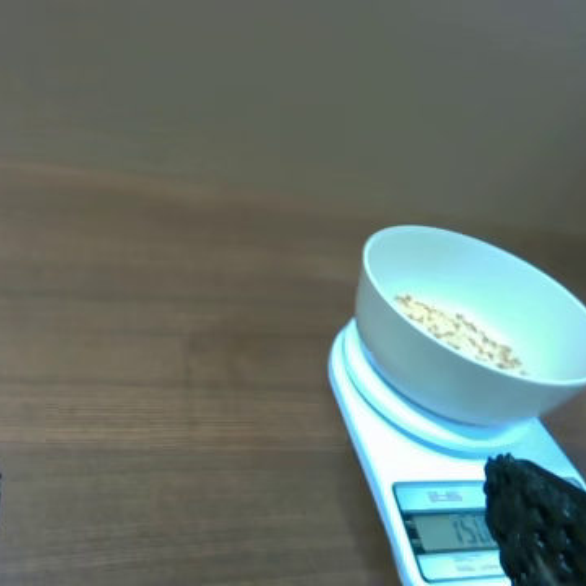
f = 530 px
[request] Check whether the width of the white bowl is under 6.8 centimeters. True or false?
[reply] false
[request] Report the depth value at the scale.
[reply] 33.1 centimeters
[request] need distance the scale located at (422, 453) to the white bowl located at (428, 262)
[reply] 15.7 centimeters
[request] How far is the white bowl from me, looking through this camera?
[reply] 42.1 centimeters
